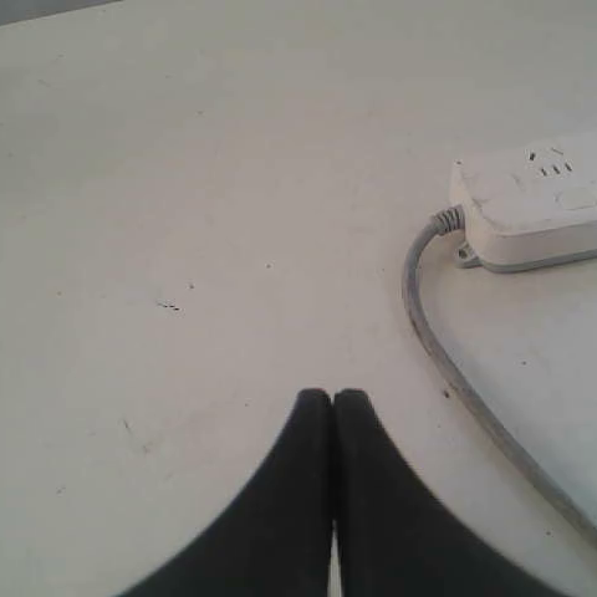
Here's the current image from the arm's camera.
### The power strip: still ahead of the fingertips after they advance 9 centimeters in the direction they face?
Yes.

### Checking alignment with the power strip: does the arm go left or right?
Right.

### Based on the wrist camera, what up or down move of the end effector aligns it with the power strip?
0.3 centimeters up.

